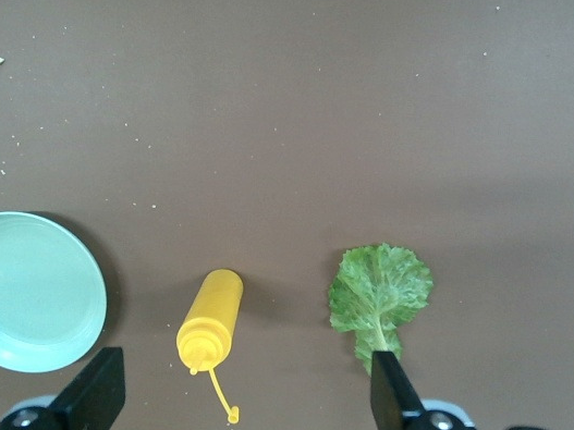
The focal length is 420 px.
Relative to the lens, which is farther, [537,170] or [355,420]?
[355,420]

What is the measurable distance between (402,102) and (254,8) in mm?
186

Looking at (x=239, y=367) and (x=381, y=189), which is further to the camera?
(x=239, y=367)

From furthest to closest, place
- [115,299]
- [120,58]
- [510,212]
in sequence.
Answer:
[115,299], [510,212], [120,58]

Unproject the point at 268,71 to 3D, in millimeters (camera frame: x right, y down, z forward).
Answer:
(-20, -154, 447)

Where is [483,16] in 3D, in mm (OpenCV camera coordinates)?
(203, -205, 432)

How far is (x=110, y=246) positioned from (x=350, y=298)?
0.287m

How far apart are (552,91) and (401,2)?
0.615 feet

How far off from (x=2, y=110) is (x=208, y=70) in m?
0.238

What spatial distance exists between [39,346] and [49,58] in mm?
344

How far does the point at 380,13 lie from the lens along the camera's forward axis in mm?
433

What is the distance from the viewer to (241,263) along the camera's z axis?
0.495 meters

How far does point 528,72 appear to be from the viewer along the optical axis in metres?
0.443

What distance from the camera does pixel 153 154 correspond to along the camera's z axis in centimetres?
46.9

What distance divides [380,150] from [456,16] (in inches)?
6.17

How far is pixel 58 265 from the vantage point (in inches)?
19.41

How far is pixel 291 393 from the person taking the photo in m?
0.530

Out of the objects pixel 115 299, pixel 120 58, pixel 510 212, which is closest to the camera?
pixel 120 58

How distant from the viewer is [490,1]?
0.429m

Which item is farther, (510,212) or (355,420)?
(355,420)

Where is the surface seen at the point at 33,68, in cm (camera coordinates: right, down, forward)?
(-27.9, -16.2, 45.1)

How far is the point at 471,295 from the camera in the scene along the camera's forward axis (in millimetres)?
498

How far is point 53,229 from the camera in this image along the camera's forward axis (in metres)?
0.477
